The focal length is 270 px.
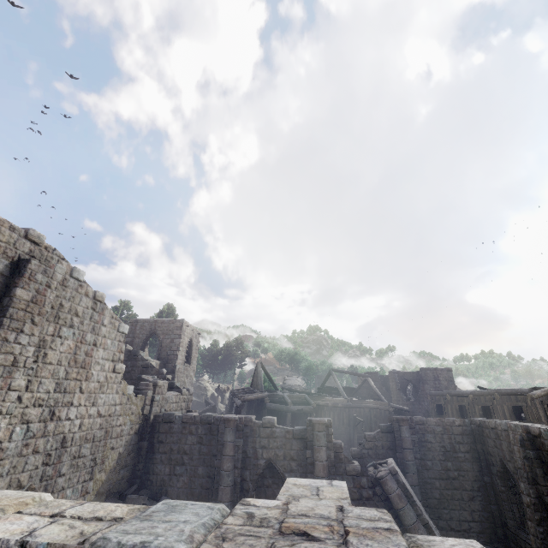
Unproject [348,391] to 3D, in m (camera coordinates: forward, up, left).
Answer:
(37.19, -15.98, -10.17)

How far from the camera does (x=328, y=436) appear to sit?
45.2ft

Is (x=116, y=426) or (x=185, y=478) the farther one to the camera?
(x=185, y=478)

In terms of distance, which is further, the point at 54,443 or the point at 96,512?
the point at 54,443

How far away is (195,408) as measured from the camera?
149 feet

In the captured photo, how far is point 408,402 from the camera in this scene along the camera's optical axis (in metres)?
35.3

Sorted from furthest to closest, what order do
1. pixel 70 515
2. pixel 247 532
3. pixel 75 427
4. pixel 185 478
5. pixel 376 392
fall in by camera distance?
pixel 376 392 → pixel 185 478 → pixel 75 427 → pixel 70 515 → pixel 247 532

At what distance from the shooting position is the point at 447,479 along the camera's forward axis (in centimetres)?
1645

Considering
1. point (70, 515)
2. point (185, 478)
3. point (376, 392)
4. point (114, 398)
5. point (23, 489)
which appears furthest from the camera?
point (376, 392)

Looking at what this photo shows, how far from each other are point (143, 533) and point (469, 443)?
2186 centimetres

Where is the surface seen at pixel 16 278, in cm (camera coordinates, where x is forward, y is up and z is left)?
(883, -15, 829)

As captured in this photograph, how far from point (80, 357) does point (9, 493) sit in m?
10.5

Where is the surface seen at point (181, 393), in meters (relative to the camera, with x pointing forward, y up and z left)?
(19.42, -8.47, 6.59)

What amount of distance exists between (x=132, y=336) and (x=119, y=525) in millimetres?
30688

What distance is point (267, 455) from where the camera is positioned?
1400 cm

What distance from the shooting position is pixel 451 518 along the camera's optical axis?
15.7 metres

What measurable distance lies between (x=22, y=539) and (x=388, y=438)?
2034cm

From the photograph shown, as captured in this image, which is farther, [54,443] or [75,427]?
[75,427]

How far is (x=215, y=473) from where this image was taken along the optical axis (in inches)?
543

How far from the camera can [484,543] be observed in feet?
48.9

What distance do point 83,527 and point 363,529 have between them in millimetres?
2001

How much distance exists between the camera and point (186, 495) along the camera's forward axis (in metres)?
13.8

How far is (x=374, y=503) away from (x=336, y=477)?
75.2 inches
